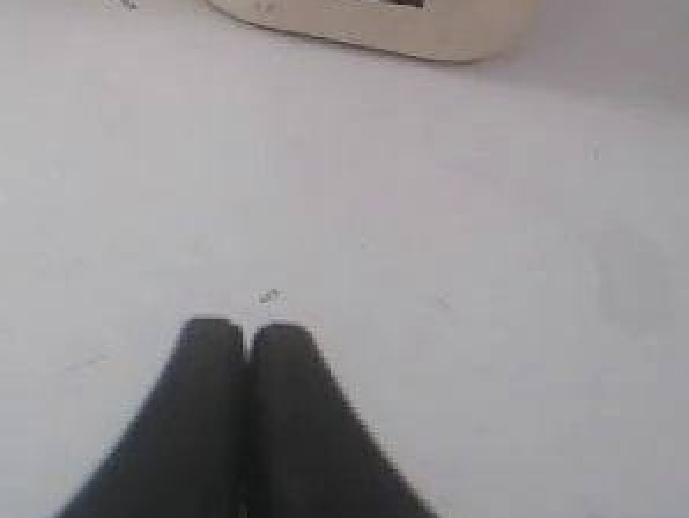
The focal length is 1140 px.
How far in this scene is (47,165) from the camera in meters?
0.370

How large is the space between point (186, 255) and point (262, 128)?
7.2 cm

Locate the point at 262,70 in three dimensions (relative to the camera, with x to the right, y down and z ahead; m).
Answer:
(-0.031, -0.072, 0.431)

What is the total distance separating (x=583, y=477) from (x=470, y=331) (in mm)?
53

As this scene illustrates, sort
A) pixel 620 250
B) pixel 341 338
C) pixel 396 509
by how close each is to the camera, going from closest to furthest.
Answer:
pixel 396 509 < pixel 341 338 < pixel 620 250

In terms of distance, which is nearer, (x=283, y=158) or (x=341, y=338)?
(x=341, y=338)

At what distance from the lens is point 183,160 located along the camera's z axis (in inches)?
15.16

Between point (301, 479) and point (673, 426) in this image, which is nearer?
point (301, 479)

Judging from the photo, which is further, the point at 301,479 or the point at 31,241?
the point at 31,241

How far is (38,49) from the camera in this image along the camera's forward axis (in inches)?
16.32

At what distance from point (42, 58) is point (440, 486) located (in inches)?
8.43

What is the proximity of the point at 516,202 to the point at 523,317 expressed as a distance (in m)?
0.054

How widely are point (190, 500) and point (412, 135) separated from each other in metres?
0.342

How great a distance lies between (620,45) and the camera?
492mm

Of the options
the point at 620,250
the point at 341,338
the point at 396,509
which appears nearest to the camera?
the point at 396,509

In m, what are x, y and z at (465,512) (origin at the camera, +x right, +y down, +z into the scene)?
(0.030, 0.064, 0.309)

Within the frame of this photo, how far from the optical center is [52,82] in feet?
1.321

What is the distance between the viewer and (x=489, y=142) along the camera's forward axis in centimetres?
42.5

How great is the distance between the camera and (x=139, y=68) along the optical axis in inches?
16.46

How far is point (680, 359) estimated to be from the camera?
0.364m

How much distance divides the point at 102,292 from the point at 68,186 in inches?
1.90

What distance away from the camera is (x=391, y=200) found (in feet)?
1.281

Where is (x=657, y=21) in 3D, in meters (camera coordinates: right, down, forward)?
(0.139, -0.106, 0.512)
